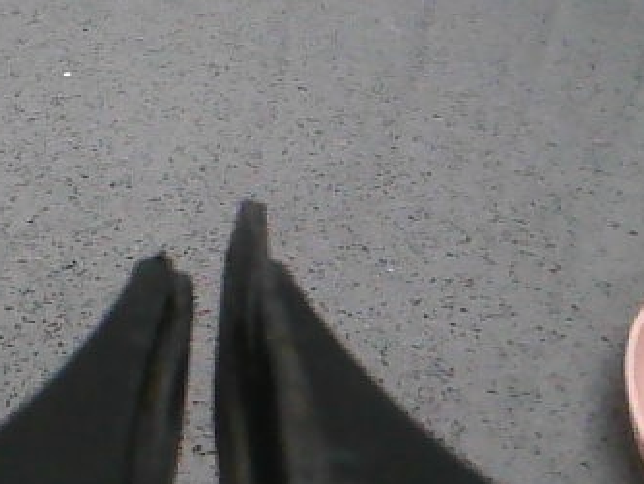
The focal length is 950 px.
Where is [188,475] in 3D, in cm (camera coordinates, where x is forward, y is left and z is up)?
(30.9, 4.2, -7.2)

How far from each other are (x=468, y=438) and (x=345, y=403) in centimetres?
26.5

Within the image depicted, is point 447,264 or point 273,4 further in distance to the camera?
point 273,4

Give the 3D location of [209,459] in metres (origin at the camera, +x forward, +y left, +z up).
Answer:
(0.316, 0.036, -0.069)

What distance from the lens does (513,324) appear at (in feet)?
1.296

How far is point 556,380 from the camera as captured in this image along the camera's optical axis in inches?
14.76

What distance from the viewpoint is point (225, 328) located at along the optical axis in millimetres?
123

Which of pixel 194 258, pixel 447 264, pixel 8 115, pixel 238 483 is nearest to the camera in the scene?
pixel 238 483

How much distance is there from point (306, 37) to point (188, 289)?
1.531 ft

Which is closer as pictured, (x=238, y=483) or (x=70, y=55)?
(x=238, y=483)

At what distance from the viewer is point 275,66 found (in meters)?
0.532

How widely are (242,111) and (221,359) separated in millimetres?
374

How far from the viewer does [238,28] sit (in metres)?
0.563

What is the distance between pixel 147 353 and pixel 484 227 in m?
0.360

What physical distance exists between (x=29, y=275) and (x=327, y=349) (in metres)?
0.288

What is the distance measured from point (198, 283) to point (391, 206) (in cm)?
10.9

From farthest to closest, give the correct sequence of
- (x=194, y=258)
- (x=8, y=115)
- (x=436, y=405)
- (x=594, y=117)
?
(x=594, y=117) > (x=8, y=115) > (x=194, y=258) > (x=436, y=405)

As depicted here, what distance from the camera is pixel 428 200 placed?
453 millimetres

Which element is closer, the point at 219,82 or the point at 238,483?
the point at 238,483

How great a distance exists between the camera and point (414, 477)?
0.256 ft

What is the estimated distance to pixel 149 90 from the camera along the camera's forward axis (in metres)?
0.489

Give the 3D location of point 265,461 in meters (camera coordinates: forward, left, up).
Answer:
(0.094, 0.006, -0.021)

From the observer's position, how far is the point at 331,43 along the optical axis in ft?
1.862
